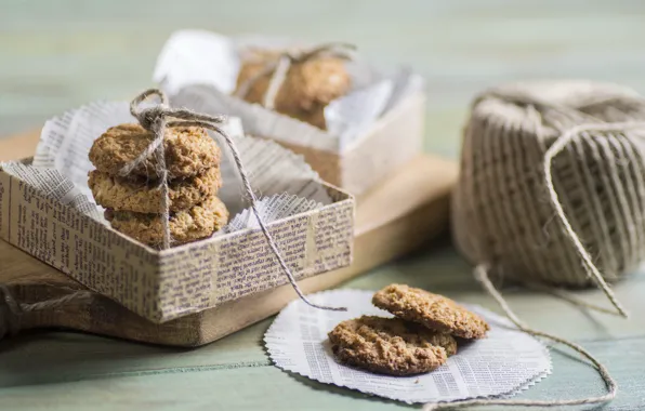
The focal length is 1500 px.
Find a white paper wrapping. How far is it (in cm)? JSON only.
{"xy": [254, 154], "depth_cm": 73.3}
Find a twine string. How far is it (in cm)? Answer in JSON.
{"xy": [212, 123], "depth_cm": 65.4}
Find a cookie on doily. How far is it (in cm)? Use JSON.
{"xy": [390, 345], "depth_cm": 66.9}
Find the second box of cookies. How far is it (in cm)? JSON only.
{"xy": [303, 100], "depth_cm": 85.3}
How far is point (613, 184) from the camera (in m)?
0.742
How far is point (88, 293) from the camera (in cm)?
67.4
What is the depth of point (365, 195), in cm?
82.5
